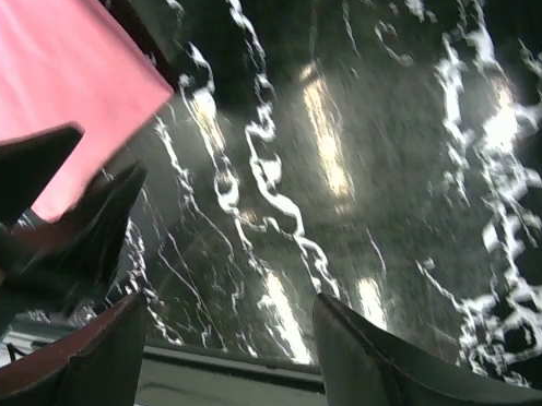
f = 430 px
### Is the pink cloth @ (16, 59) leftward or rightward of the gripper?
I'm going with left.

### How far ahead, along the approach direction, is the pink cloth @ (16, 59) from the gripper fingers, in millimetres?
Approx. 221 millimetres.

